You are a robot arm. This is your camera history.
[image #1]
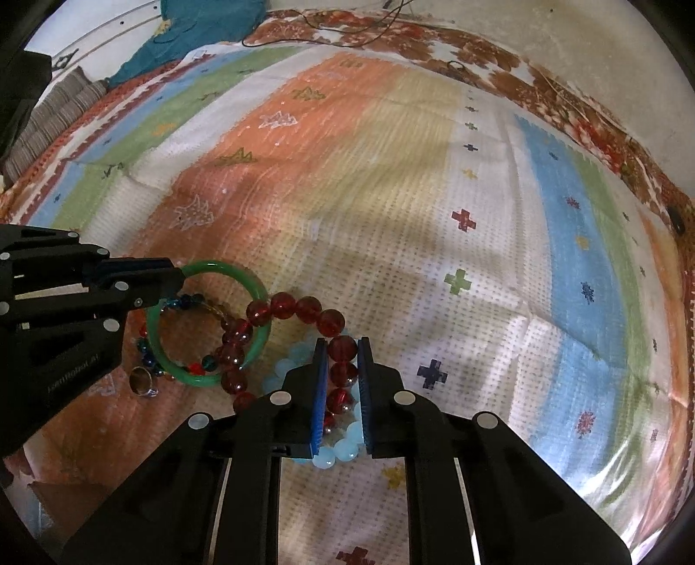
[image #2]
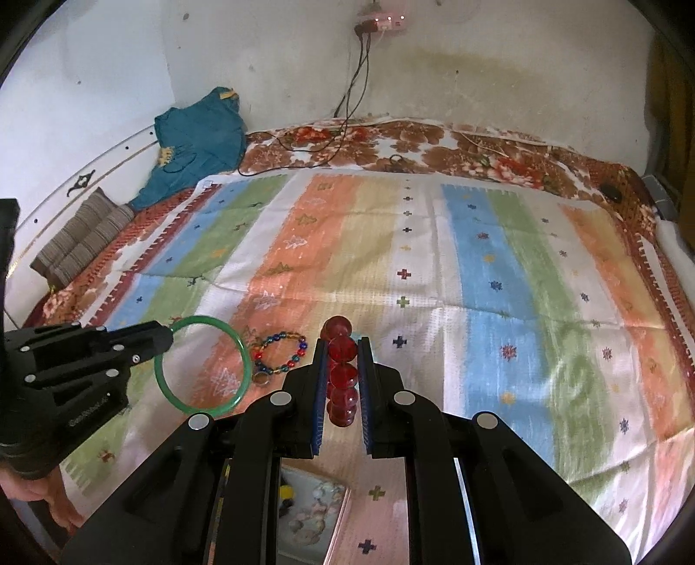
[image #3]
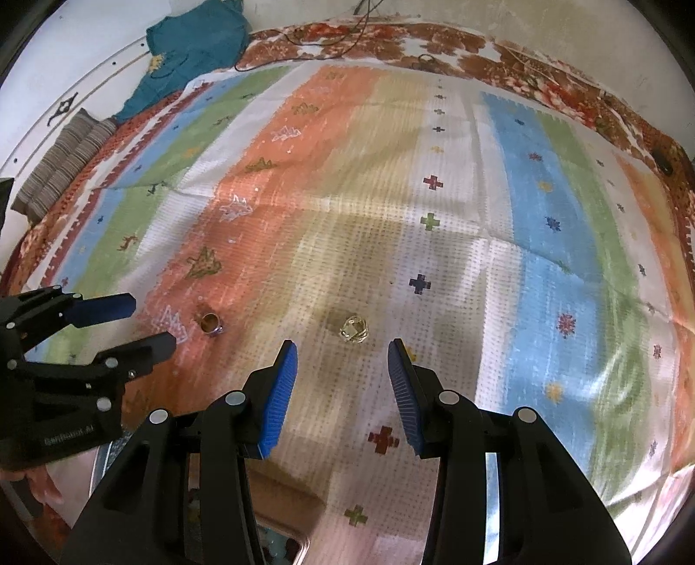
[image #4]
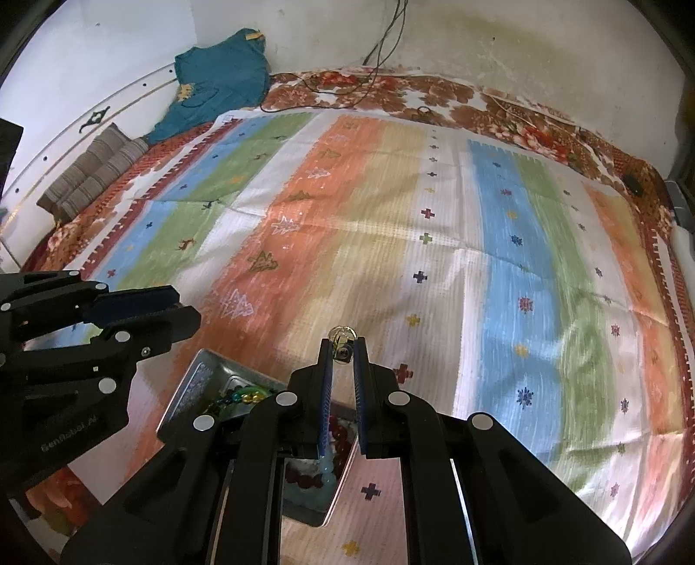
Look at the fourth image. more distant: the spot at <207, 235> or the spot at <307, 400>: The spot at <207, 235>
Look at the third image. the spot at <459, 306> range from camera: 185 mm
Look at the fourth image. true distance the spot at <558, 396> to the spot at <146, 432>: 440 mm
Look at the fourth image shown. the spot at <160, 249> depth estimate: 338 mm
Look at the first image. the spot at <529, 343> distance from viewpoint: 135 mm
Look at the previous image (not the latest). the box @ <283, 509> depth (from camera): 129 mm
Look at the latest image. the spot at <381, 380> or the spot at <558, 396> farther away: The spot at <558, 396>
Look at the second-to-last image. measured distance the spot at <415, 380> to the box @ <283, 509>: 140 mm
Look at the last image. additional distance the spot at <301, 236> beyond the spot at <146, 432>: 159 mm
